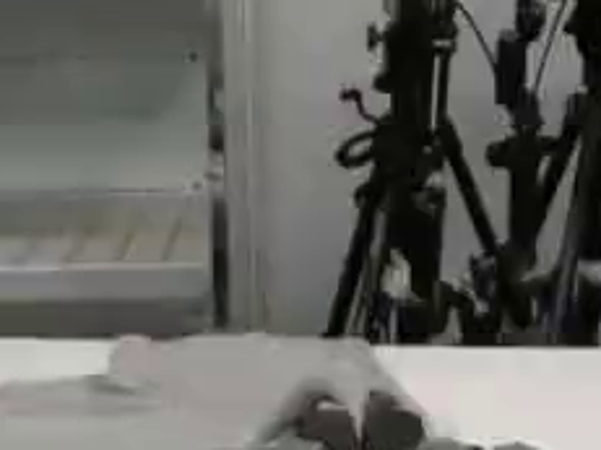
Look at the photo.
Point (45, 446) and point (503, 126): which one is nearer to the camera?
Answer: I'd say point (45, 446).
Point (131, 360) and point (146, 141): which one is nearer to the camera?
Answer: I'd say point (131, 360).
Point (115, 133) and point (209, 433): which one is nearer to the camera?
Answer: I'd say point (209, 433).
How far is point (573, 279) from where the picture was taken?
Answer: 116 centimeters from the camera.
